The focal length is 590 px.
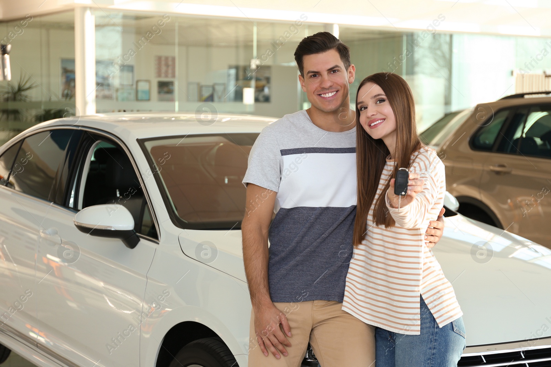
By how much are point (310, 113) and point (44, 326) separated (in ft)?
6.88

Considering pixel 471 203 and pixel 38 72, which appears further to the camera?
pixel 38 72

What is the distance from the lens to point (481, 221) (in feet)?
19.6

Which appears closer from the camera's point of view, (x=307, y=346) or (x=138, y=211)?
(x=307, y=346)

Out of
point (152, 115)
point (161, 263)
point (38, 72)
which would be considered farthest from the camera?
point (38, 72)

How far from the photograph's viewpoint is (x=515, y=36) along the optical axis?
14.0 metres

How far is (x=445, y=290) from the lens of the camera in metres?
1.96

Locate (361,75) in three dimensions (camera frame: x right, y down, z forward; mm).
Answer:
(1934, -2420, 13141)

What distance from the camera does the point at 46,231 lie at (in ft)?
10.9

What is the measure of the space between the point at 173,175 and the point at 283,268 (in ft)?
3.75

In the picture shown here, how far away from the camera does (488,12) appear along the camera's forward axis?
13367mm

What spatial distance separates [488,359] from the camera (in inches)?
87.0

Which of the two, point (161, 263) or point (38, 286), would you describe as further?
point (38, 286)

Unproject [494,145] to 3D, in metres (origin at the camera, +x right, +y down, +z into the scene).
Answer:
(2.17, -0.38, 5.82)

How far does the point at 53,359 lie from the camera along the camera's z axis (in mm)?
3244

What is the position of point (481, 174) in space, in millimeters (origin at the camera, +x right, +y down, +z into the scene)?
(2046, -90, 5809)

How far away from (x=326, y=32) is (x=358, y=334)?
1140 mm

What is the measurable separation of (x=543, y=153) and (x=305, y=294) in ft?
13.7

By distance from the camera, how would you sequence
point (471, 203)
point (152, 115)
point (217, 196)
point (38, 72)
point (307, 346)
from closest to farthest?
point (307, 346) → point (217, 196) → point (152, 115) → point (471, 203) → point (38, 72)

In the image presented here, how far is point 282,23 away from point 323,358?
10.3 meters

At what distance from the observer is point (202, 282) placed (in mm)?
2436

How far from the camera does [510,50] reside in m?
14.1

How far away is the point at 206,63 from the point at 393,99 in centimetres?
970
